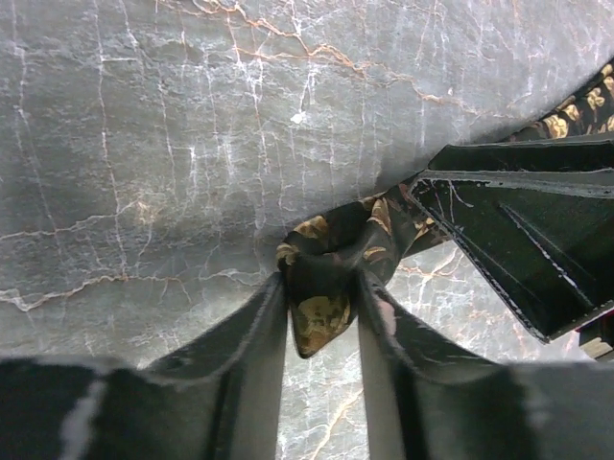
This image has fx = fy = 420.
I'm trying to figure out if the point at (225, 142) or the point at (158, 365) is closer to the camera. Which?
point at (158, 365)
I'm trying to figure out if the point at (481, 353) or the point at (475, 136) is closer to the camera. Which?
point at (475, 136)
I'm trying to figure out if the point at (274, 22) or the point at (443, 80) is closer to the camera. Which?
point at (274, 22)
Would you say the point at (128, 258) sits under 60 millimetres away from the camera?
No
